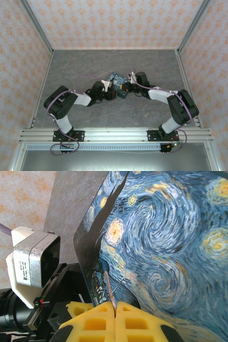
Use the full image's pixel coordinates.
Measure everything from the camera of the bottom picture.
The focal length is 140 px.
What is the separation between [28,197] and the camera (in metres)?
0.585

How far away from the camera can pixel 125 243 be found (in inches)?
4.28

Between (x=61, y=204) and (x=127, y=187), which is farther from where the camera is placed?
(x=61, y=204)

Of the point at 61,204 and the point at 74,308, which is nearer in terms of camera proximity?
the point at 74,308

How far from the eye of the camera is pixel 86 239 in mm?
155

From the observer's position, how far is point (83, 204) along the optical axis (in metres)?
0.344

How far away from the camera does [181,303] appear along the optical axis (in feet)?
0.238

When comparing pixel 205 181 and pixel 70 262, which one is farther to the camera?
pixel 70 262

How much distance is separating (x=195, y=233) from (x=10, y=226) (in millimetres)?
687

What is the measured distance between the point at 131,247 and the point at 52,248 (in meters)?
0.078

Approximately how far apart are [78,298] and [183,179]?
185 millimetres

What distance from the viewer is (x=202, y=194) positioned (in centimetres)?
7.4

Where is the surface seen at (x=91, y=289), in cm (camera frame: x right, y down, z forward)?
(-2.1, 3.1, 13.6)

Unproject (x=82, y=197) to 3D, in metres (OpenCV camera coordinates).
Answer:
(-0.079, -0.146, 0.353)

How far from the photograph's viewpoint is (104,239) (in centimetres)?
13.0

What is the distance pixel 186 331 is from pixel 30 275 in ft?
0.417

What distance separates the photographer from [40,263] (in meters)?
0.120
